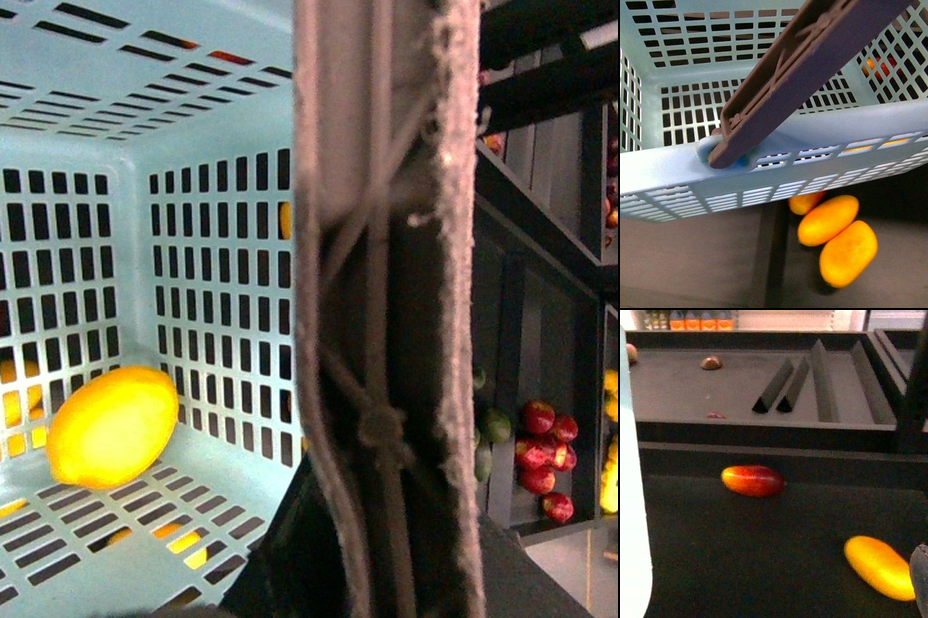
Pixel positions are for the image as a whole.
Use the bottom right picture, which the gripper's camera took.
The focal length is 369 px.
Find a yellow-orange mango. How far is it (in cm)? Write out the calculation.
Position in the image: (878, 566)
Endpoints: (868, 584), (896, 552)
Size in the image = sqrt((896 - 868)^2 + (584 - 552)^2) = 43 px
Actual size: about 6.5 cm
Distance = focal length * actual size / size in the image = 369 * 6.5 / 43 = 55.8 cm
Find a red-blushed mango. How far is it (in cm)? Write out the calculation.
Position in the image: (752, 480)
Endpoints: (721, 481), (784, 481)
Size in the image = 784 - 721 = 63 px
Actual size: about 12.6 cm
Distance = focal length * actual size / size in the image = 369 * 12.6 / 63 = 73.8 cm
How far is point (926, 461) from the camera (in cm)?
72.2
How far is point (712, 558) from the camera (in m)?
0.617
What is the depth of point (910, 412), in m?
0.712
